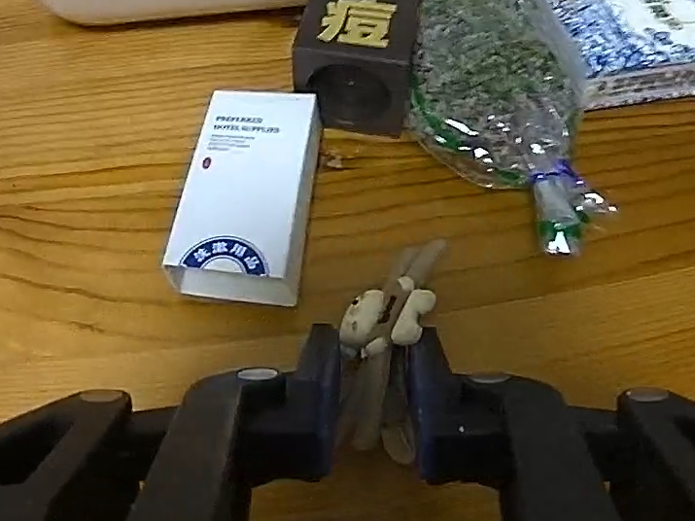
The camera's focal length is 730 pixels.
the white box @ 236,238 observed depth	17.7 cm
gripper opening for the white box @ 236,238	3.3 cm
